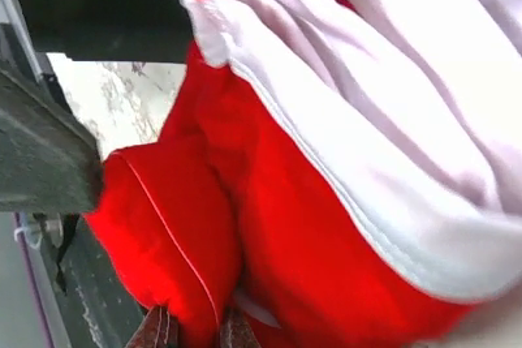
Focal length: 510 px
Is the garment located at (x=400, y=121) positioned to the left or right of the gripper in this frame?
(A) left
(B) right
B
How far does the camera sit from the garment?
(A) 8.8cm
(B) 18.4cm
(C) 38.8cm
A
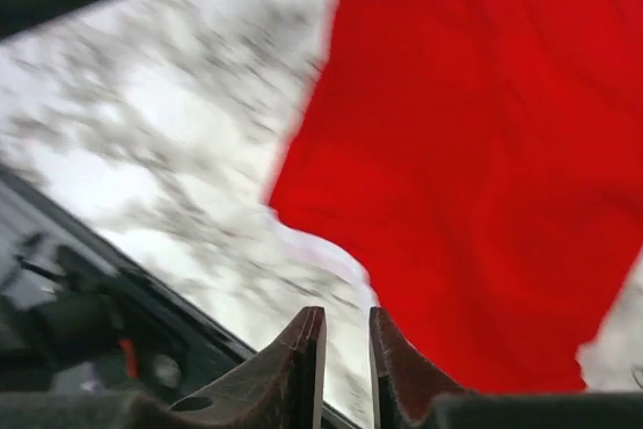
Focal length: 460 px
Is the garment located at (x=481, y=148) positioned to the left or right of the gripper in this frame?
(A) right
(B) left
A
How far does the camera sit from the garment?
(A) 10.6cm
(B) 20.5cm
B
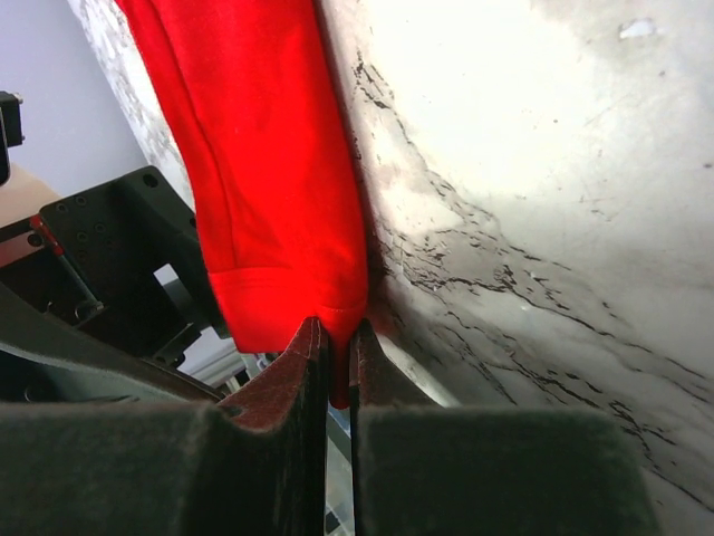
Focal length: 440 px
Is the garment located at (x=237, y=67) positioned to the left or right of the gripper in this frame?
(A) right
(B) left
B
How far does the camera sit from the garment?
(A) 21.3cm
(B) 6.2cm
(C) 11.5cm
(D) 3.4cm
C
